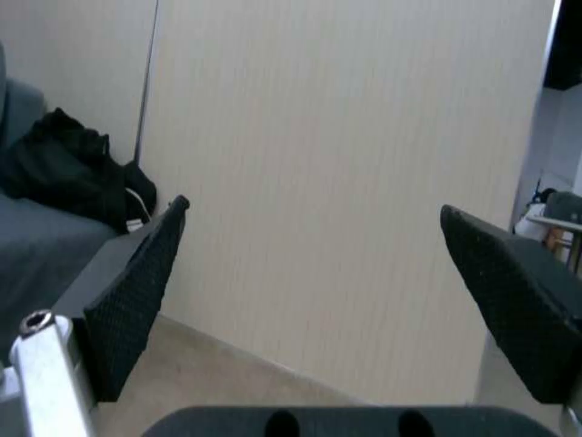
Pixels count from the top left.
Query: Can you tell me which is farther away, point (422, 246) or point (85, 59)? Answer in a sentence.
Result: In terms of distance to the camera, between point (422, 246) and point (85, 59) the larger belongs to point (85, 59).
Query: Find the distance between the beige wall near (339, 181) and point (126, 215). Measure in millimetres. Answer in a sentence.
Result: Point (126, 215) lies at a distance from the beige wall near (339, 181) of about 688 millimeters.
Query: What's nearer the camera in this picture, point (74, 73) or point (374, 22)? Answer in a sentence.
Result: Out of point (74, 73) and point (374, 22), closest to the camera is point (374, 22).
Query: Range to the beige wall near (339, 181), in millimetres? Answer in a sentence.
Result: Along the camera's viewing axis, the beige wall near (339, 181) is 996 millimeters out.
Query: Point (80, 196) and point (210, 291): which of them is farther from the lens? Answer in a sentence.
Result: Of point (80, 196) and point (210, 291), the one with the larger depth is point (210, 291).
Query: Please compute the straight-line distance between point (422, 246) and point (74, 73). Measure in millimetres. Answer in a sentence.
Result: The segment joining point (422, 246) and point (74, 73) has a length of 1361 millimeters.
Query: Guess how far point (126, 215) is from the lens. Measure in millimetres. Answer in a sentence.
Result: Seen from the camera, point (126, 215) lies at a depth of 928 millimeters.
